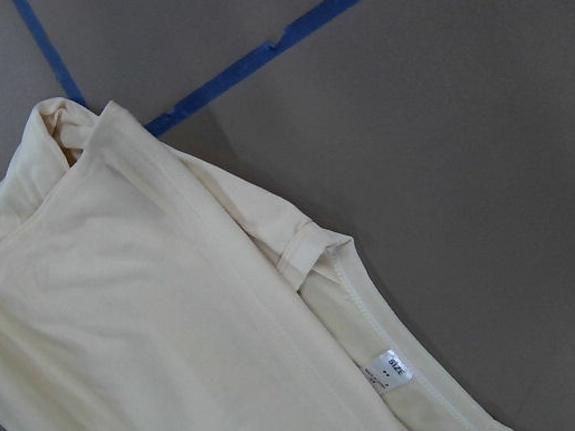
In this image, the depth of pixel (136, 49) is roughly 0.299 metres.
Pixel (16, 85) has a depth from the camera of 0.333 metres.
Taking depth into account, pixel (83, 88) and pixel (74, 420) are 0.225 metres apart.
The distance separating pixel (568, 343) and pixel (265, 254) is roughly 0.164 metres.
